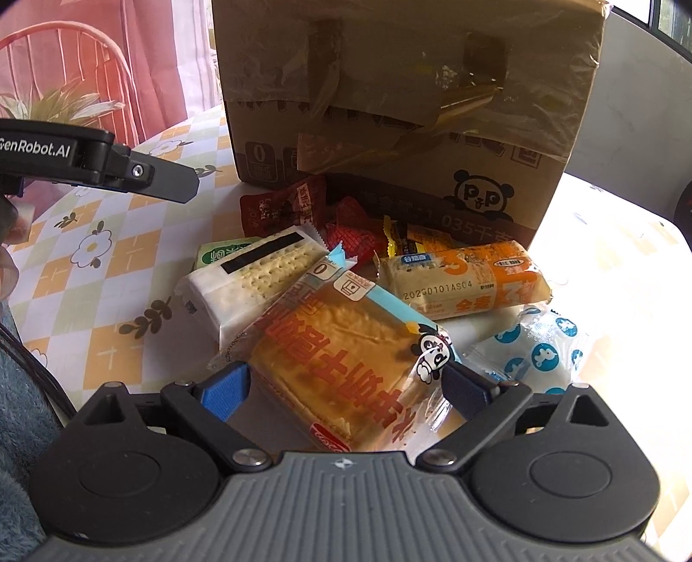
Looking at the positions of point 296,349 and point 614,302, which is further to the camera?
point 614,302

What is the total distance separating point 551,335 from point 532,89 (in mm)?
150

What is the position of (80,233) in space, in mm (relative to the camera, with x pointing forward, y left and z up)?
(281, 306, 61)

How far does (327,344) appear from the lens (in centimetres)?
12.8

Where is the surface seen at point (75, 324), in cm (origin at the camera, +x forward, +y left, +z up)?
(20.0, 22.4, -3.2)

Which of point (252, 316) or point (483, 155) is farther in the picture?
point (483, 155)

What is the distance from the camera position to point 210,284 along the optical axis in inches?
6.89

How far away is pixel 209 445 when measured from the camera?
60 mm

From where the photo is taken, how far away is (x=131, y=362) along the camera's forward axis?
0.181 m

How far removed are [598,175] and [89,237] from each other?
1.843 m

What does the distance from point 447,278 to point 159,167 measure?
17.0 centimetres

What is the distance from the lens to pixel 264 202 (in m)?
0.277

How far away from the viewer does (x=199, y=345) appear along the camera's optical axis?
19.3cm

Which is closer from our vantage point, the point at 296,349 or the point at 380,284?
the point at 296,349

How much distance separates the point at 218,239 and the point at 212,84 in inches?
20.95

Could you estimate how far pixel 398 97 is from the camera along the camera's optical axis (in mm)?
189

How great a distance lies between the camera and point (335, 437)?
0.106 m
